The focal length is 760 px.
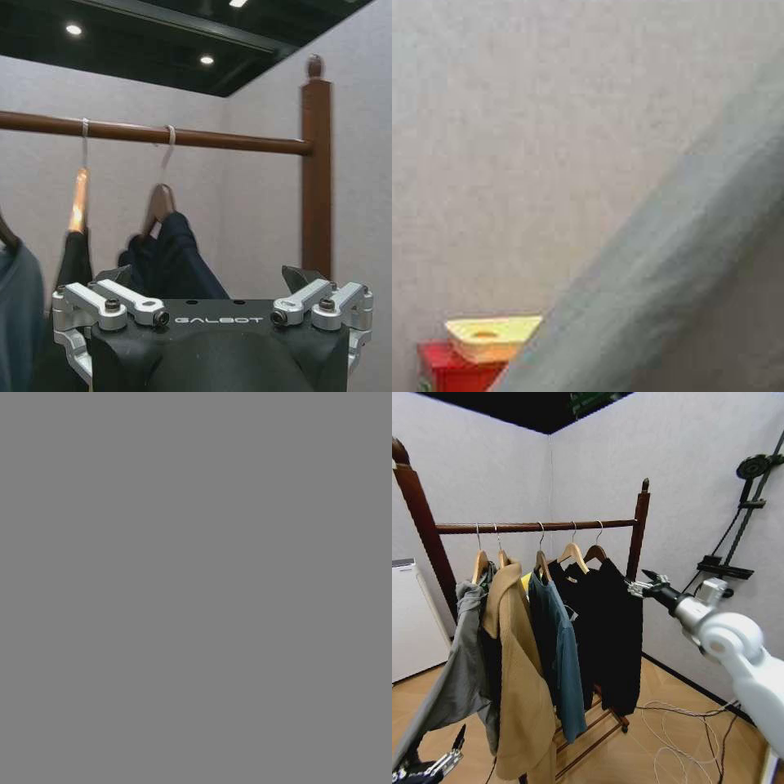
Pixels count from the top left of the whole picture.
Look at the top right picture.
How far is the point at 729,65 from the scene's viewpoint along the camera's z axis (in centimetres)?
194.7

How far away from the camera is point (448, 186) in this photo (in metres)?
1.710

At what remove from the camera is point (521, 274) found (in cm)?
177.9

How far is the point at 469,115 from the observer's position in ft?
5.637

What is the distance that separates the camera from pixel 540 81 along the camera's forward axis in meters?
1.769

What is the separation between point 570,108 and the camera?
1803 millimetres

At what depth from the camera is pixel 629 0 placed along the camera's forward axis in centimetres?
183.5

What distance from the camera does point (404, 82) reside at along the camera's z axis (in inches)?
65.55
